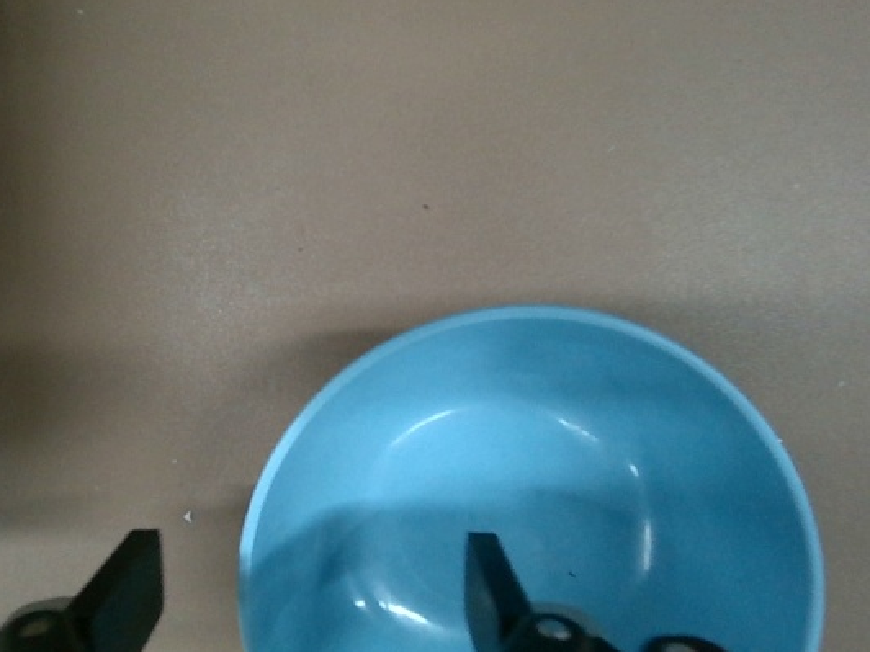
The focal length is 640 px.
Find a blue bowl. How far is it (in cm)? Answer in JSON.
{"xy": [561, 463], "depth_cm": 18.6}
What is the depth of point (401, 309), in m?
0.192
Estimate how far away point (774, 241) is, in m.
0.189
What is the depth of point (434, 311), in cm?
19.2
